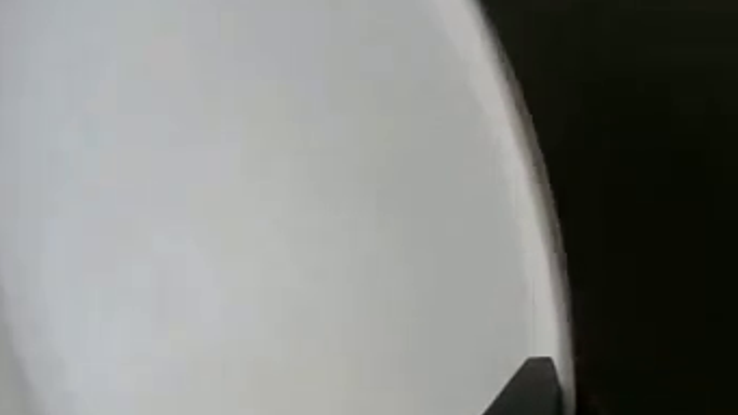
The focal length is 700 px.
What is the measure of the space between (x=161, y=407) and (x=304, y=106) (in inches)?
4.14

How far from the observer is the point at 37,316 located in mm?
248

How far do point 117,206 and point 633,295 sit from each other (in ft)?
0.57

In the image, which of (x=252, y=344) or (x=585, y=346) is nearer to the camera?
(x=252, y=344)

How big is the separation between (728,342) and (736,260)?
29 mm

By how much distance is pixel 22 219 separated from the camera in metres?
0.25

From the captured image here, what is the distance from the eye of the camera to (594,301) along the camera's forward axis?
258 millimetres

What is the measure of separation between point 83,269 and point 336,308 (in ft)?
0.33

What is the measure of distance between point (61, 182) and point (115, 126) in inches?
1.26

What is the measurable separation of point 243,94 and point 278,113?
0.040 feet

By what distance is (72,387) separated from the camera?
240 millimetres

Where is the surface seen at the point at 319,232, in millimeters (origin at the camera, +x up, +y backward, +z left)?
(-6, -173, 11)

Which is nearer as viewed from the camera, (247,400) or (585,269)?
(247,400)

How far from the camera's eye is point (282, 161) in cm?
17.8

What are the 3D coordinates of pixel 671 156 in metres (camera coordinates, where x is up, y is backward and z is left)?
(0.019, -0.245, -0.111)

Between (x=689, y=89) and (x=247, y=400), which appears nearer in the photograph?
(x=247, y=400)

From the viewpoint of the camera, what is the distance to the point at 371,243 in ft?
0.53

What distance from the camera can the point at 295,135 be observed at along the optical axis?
0.17 metres

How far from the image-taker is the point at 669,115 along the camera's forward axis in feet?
0.81

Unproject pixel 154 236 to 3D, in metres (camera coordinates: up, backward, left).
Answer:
(-0.009, -0.213, 0.059)

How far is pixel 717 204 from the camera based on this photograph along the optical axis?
23.3cm
